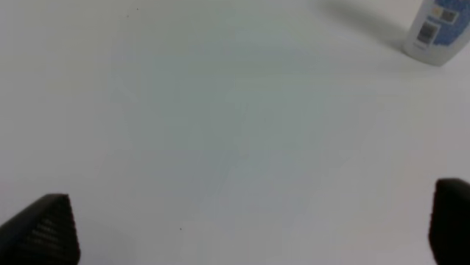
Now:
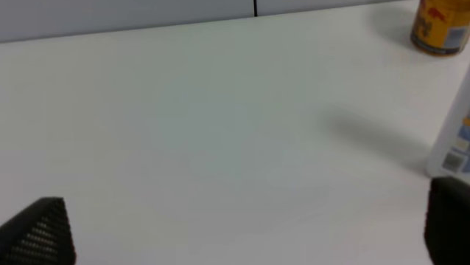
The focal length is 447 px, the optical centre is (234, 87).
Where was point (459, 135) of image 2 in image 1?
[435, 2]
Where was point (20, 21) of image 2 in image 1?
out of view
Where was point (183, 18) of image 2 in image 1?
out of view
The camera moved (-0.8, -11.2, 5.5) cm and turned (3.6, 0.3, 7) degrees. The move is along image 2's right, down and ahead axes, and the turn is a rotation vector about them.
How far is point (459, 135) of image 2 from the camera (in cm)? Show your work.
Match in image 1: (435, 2)
Lens distortion: small
Without the rotation = (435, 2) rotated by (-3.6, -0.3, -7) degrees = (420, 8)
Parallax in y = 8 - 135 = -127 px
Pixels from centre = 8 - 87 = -79 px
Depth = (focal length * move down - pixels from centre * move ahead) / parallax = (447 * (-11.2) - (-79) * 5.5) / (-127) = (-5006.4 - (-434.5)) / (-127) = -4571.9 / (-127) = 36.0 cm
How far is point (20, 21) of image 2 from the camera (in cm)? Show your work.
Match in image 1: out of view, so can't triangulate
Depth ≈ 57.0 cm
